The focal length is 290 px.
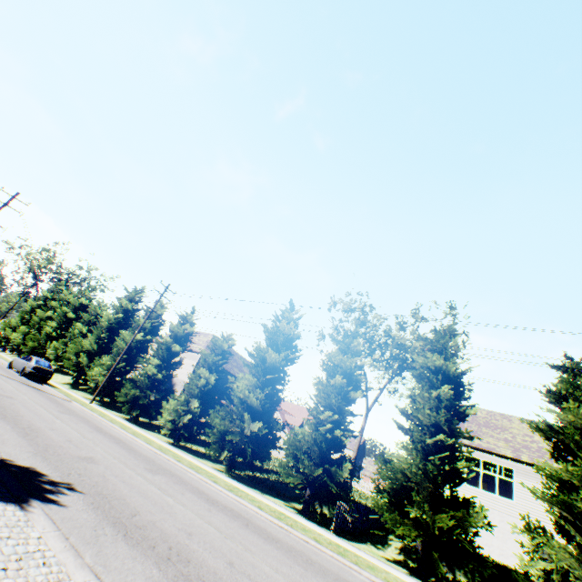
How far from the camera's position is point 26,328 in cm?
3969

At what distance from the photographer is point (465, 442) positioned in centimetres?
2169

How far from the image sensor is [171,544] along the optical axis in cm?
597

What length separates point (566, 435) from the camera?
12195 millimetres

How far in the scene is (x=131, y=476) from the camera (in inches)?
372

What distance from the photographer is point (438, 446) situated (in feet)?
45.5

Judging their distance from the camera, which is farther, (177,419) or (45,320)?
(45,320)

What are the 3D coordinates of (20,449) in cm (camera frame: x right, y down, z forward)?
(-721, 423, 775)

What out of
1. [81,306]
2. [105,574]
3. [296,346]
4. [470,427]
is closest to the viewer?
[105,574]

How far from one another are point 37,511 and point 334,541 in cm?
1095

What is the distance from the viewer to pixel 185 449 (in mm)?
21047

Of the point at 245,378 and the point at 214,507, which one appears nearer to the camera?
the point at 214,507

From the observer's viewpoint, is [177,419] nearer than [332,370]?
No

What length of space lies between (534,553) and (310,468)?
9.12 metres

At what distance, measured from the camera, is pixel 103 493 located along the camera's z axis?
7.10 metres

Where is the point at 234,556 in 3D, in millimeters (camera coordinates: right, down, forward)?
(-1307, 6095, 6691)

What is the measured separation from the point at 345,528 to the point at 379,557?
195 centimetres

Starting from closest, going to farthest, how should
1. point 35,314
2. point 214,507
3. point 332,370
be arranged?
point 214,507, point 332,370, point 35,314

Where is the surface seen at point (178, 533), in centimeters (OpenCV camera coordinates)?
(-256, 553, 664)

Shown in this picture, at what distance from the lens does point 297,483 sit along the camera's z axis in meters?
14.8

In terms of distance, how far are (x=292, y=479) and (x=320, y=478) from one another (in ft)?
4.73

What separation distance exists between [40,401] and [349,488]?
17.5m

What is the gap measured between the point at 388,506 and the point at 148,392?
19163 millimetres
